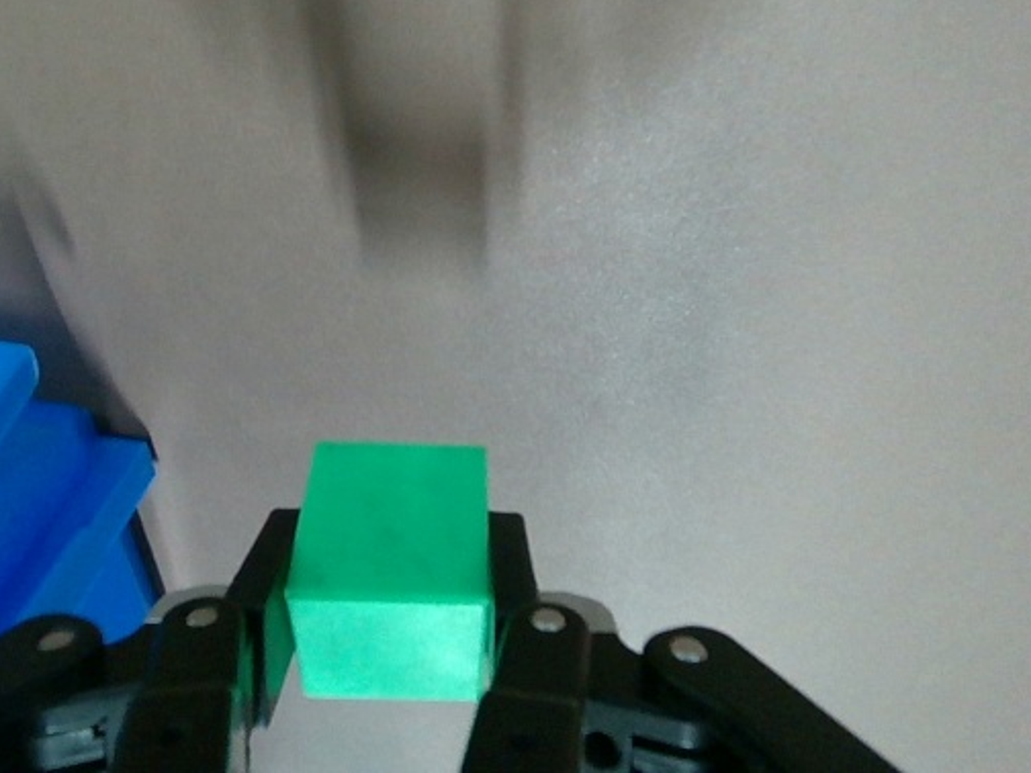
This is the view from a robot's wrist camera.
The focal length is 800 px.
Input: How wide is the small bright green cube where the fingers would close on it?
A. 6.5 cm B. 3.3 cm
Output: B
Input: Estimate the camera's range to the small bright green cube.
A. 6.4 cm B. 13.3 cm C. 27.6 cm
Output: B
